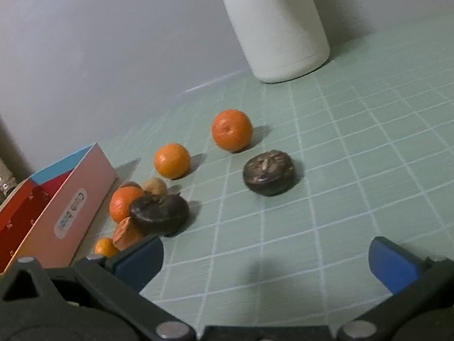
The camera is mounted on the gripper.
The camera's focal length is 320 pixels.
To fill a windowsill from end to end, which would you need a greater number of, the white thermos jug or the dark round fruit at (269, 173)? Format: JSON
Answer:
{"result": "the dark round fruit"}
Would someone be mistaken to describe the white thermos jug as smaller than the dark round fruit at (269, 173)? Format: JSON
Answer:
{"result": "yes"}
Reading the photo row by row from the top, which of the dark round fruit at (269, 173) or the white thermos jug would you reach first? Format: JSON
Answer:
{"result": "the white thermos jug"}
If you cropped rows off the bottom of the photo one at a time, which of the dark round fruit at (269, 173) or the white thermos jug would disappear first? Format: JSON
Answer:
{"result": "the dark round fruit"}
